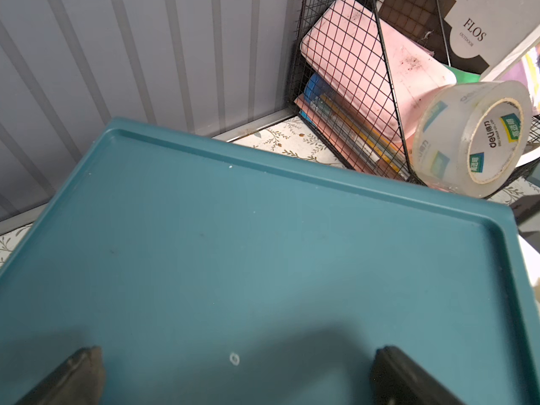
Question: Test item: indicate whether the tape roll is located left or right of the gripper.
Answer: Confirmed: right.

Question: Check the wrist cam and decide if the hand goes up or down to aim at the tape roll.
Answer: Go up to aim at the tape roll.

Question: Distance of the tape roll from the lens in cm? Round it.
Answer: Roughly 27 cm from the viewpoint.

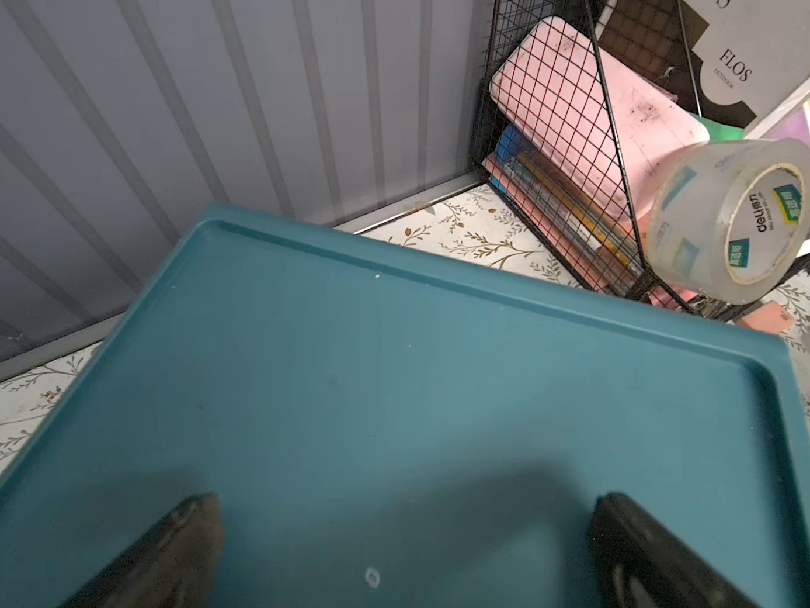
Question: Test item: indicate whether the tape roll is located left or right of the gripper.
Answer: Confirmed: right.

Question: Check the wrist cam and decide if the hand goes up or down to aim at the tape roll.
Answer: Go up to aim at the tape roll.

Question: Distance of the tape roll from the lens in cm? Round it.
Answer: Roughly 26 cm from the viewpoint.

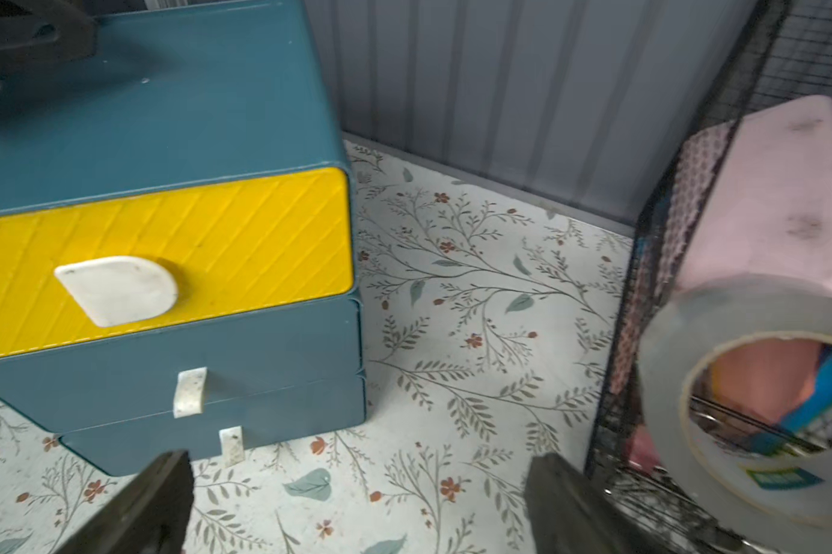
Question: Test item: indicate whether the tape roll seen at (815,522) is located left or right of the gripper.
Answer: Confirmed: right.

Question: Check the wrist cam and decide if the hand goes up or down to aim at the tape roll.
Answer: Go down to aim at the tape roll.

Question: Distance of the tape roll from the lens in cm? Round it.
Answer: Roughly 17 cm from the viewpoint.

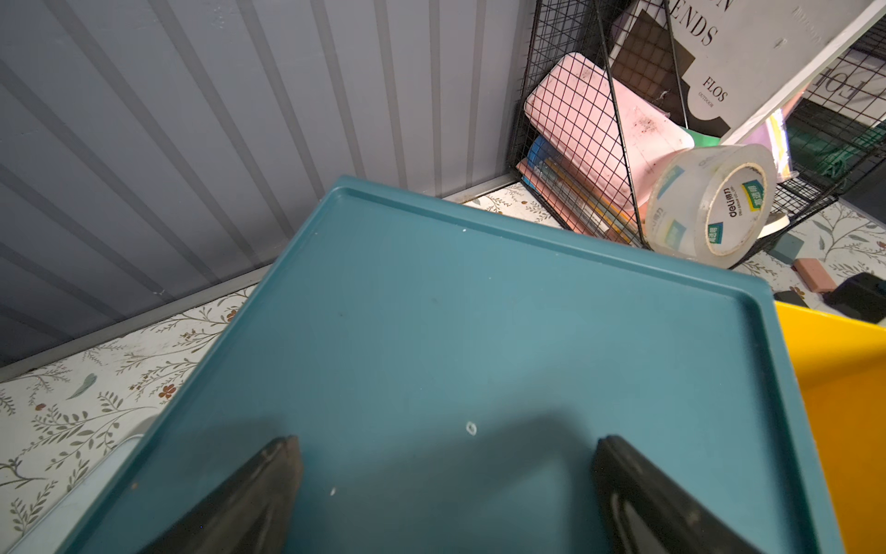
Question: Test item: indicate whether the tape roll is located left or right of the gripper.
Answer: Confirmed: right.

Question: Check the wrist cam and decide if the hand goes up or down to aim at the tape roll.
Answer: Go up to aim at the tape roll.

Question: Distance of the tape roll from the lens in cm? Round it.
Answer: Roughly 27 cm from the viewpoint.

